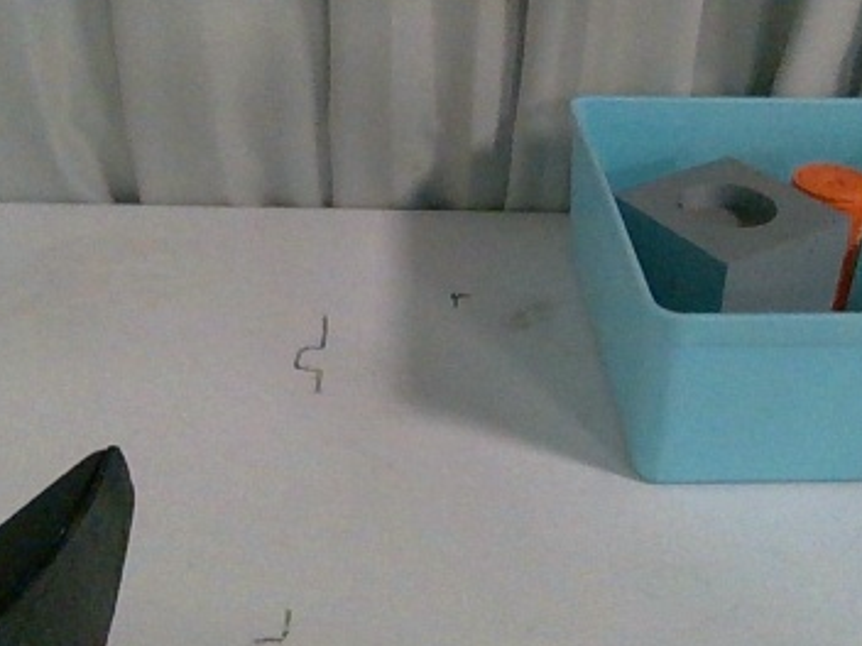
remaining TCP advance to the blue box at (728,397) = 0.26m
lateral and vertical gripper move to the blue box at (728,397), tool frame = 0.13m to the right and 0.20m down
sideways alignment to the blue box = 0.13m to the right
